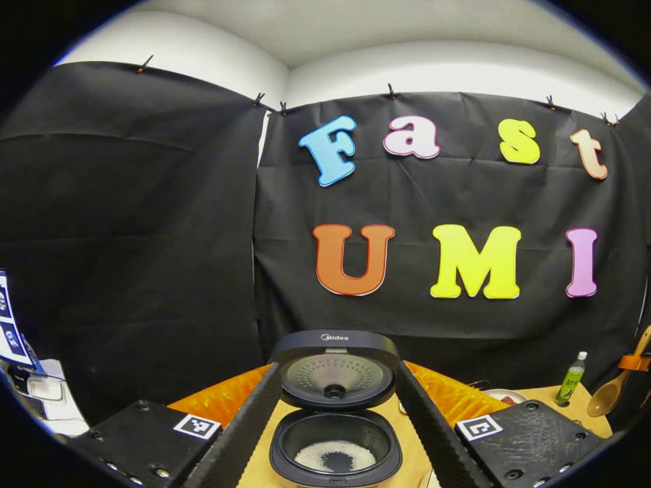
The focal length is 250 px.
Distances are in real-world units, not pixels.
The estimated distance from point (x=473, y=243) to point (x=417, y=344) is 46.8 cm.
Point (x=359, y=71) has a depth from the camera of 121.3 cm.
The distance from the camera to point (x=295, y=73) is 140.6 cm.
